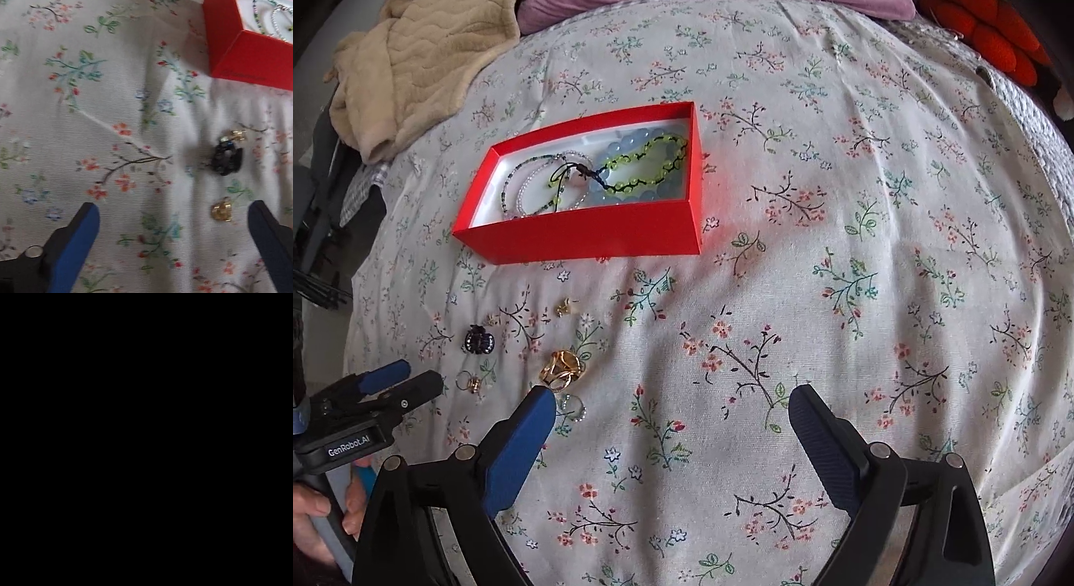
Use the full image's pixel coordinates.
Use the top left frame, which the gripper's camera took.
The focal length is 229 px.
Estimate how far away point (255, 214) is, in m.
0.098
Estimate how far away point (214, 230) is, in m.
0.142
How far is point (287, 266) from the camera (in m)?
0.068
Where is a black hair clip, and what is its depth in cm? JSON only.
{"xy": [226, 159], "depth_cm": 15.1}
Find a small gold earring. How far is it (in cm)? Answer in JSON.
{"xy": [221, 212], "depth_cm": 14.8}
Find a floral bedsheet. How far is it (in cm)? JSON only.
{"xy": [51, 86], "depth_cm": 14.2}
